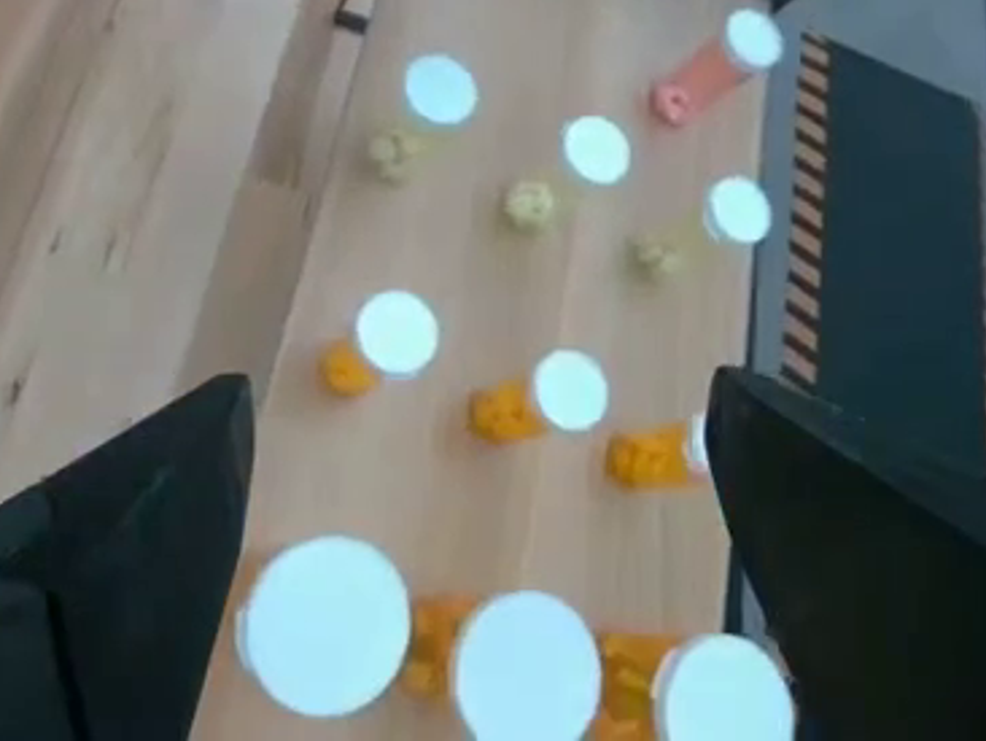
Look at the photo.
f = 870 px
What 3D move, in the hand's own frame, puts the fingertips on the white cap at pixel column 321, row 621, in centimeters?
You'd move 3.1 cm left, 11.4 cm down and 8.5 cm forward.
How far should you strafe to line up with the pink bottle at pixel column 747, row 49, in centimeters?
My estimate is 12.9 cm right.
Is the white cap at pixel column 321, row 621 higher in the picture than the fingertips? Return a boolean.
False.
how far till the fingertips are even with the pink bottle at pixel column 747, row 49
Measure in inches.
10.3 in from the fingertips.
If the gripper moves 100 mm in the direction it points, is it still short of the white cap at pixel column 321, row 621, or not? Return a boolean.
false
